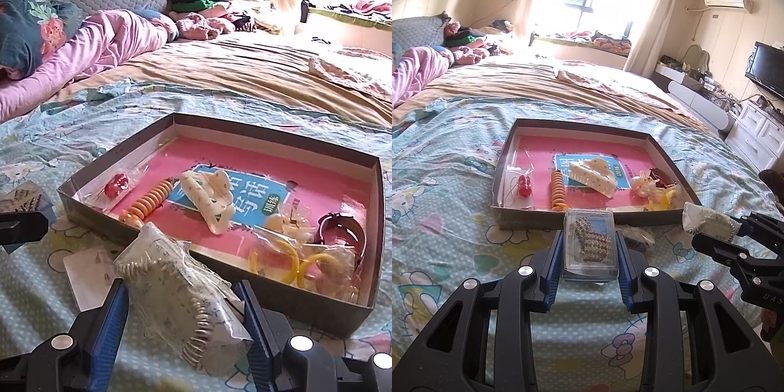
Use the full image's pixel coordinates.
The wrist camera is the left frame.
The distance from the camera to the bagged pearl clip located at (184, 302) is nine centimetres.
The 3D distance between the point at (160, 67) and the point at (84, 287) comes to eighty-three centimetres.
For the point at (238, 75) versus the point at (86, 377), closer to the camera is the point at (86, 377).
